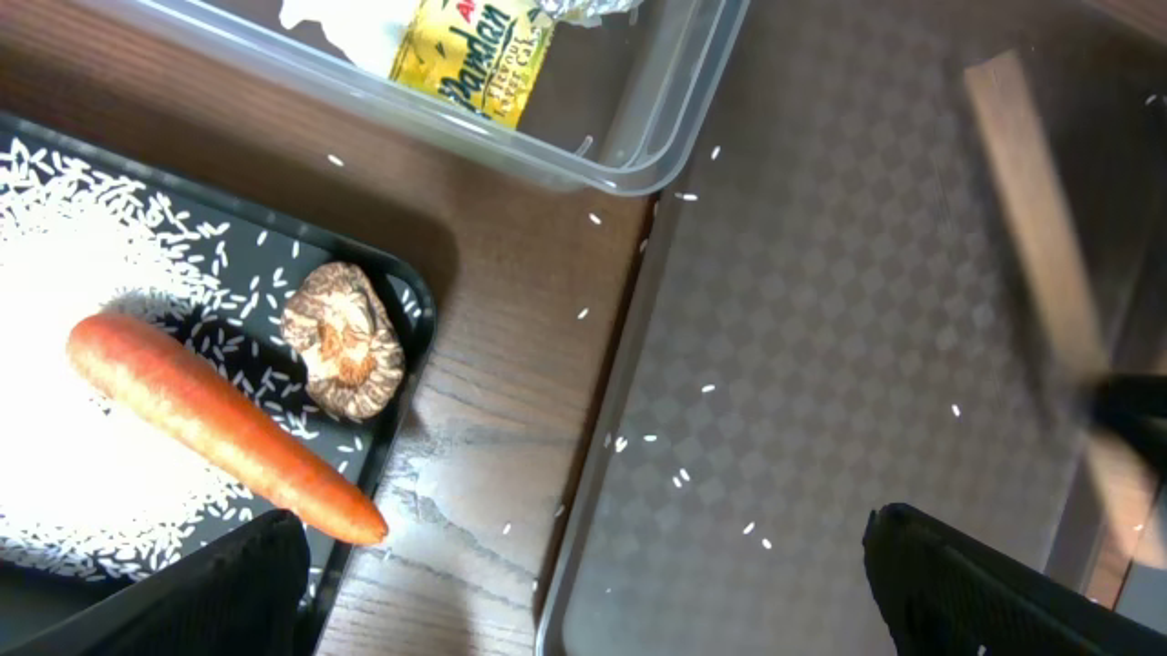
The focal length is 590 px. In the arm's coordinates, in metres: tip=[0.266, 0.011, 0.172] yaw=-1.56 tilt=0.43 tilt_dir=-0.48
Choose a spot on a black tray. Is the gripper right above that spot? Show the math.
Black tray: pixel (42, 598)
Going straight down, the gripper lands at: (503, 370)
Offset right in the picture ≈ -0.185 m
Offset up in the picture ≈ -0.088 m
Picture right, in the arm's axes = (cos(yaw), sin(yaw)) = (cos(-1.56), sin(-1.56)) = (0.011, -1.000)
Picture up, in the arm's axes = (-sin(yaw), cos(yaw)) = (1.000, 0.011)
Move = offset right × picture right + offset up × picture up = -0.185 × (0.011, -1.000) + (-0.088) × (1.000, 0.011) = (-0.090, 0.184) m
Goal = tip + move = (0.266, 0.011) + (-0.090, 0.184) = (0.176, 0.195) m
Length of the move = √((-0.090)² + 0.184²) = 0.205 m
Lined up (within 0.02 m)? 0.205 ≥ 0.02, so no
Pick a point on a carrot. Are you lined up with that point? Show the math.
Carrot: pixel (128, 356)
Going straight down, the gripper lands at: (503, 370)
Offset right in the picture ≈ -0.135 m
Offset up in the picture ≈ 0.013 m
Picture right, in the arm's axes = (cos(yaw), sin(yaw)) = (cos(-1.56), sin(-1.56)) = (0.011, -1.000)
Picture up, in the arm's axes = (-sin(yaw), cos(yaw)) = (1.000, 0.011)
Move = offset right × picture right + offset up × picture up = -0.135 × (0.011, -1.000) + 0.013 × (1.000, 0.011) = (0.012, 0.135) m
Goal = tip + move = (0.266, 0.011) + (0.012, 0.135) = (0.278, 0.146) m
Length of the move = √(0.012² + 0.135²) = 0.136 m
Lined up (within 0.02 m)? 0.136 ≥ 0.02, so no
